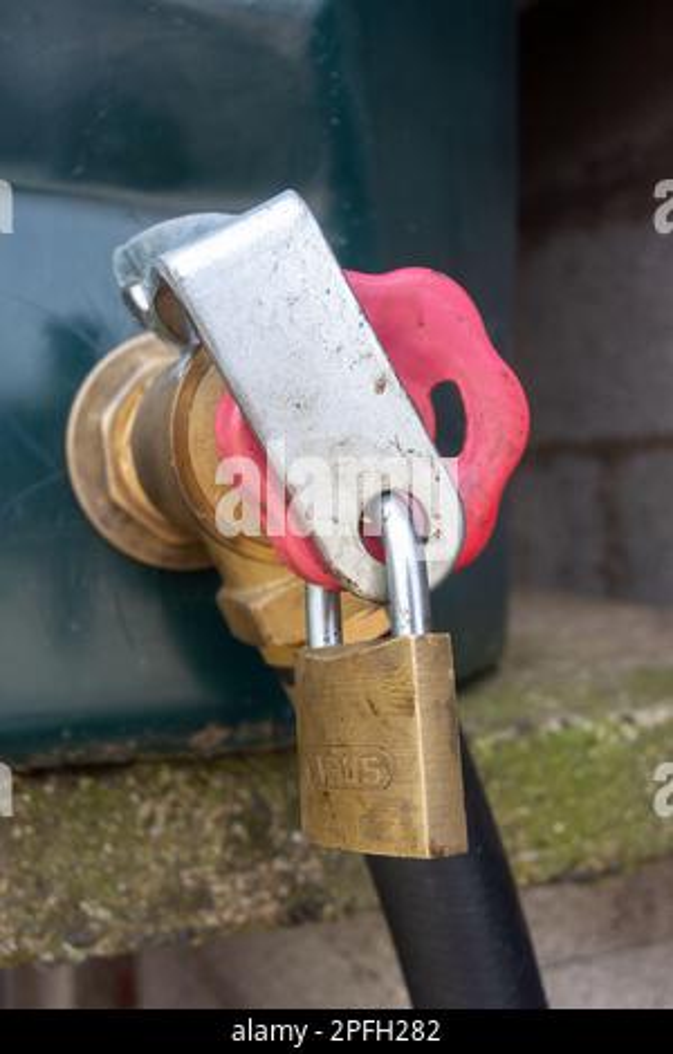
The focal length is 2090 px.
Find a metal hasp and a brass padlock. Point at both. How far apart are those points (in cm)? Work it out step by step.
Metal hasp: at (310, 380), depth ≈ 38.0 cm
Brass padlock: at (382, 720), depth ≈ 37.3 cm
Offset across the image ≈ 6.3 cm
Depth offset = 38.0 − 37.3 = 0.7 cm
Total distance = √(offset across the image² + depth offset²) = √(6.3² + 0.7²) = 6.3 cm
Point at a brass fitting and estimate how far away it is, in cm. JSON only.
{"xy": [182, 492], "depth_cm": 42.8}
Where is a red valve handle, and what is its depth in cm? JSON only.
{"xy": [420, 364], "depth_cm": 41.1}
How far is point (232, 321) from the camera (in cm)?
37.7
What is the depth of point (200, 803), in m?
0.506
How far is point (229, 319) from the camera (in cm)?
37.7
